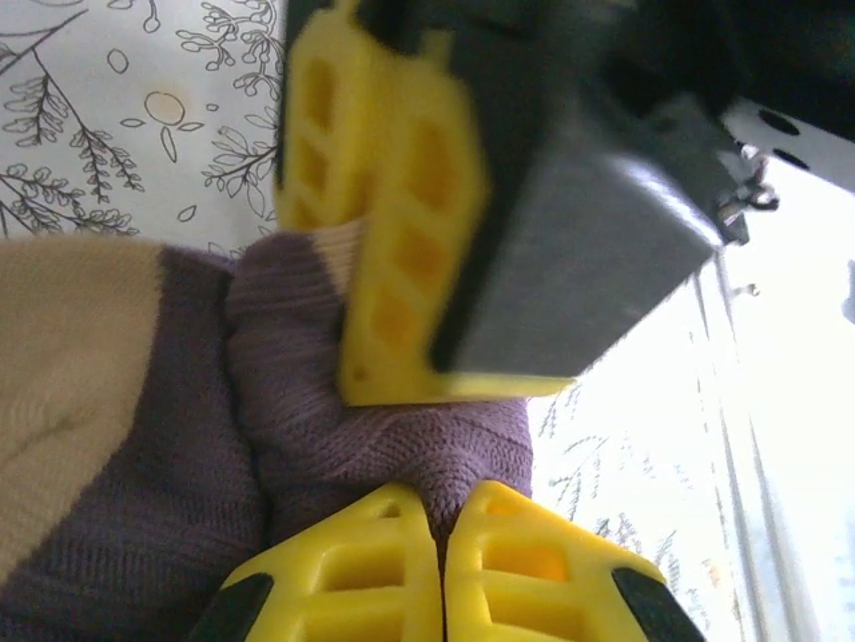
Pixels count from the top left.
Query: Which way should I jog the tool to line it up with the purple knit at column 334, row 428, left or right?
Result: Left, as far as I can tell.
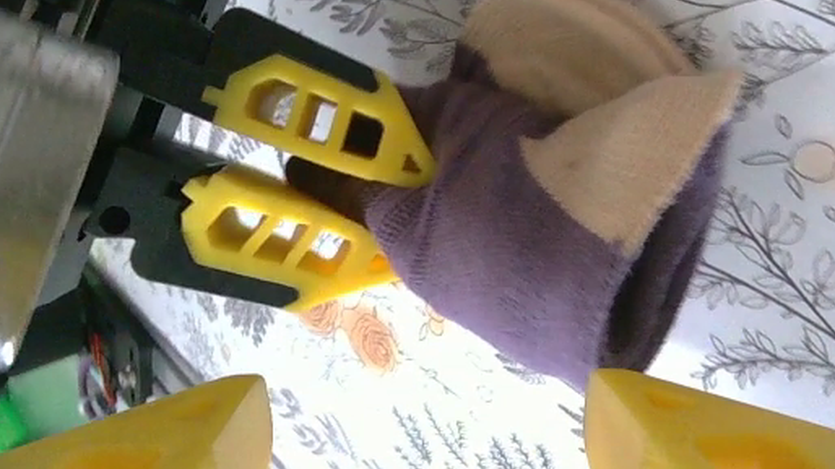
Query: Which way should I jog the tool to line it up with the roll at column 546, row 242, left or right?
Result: Right, as far as I can tell.
